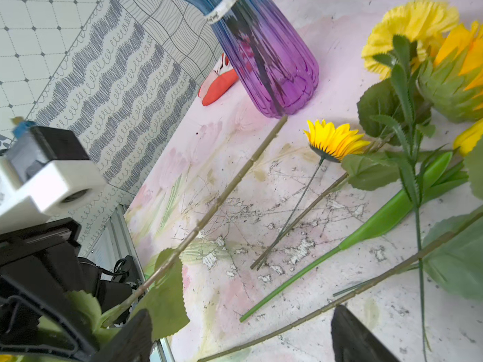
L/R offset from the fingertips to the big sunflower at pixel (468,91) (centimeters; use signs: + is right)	17.8
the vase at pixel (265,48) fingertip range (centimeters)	27.9
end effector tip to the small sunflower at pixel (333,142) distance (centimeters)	20.7
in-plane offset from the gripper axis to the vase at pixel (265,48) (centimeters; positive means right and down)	(3.0, -10.8)
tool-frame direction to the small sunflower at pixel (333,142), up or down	up
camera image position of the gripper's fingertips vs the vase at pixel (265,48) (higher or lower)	lower
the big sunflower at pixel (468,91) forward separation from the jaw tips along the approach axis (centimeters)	12.9
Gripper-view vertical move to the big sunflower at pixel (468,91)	up
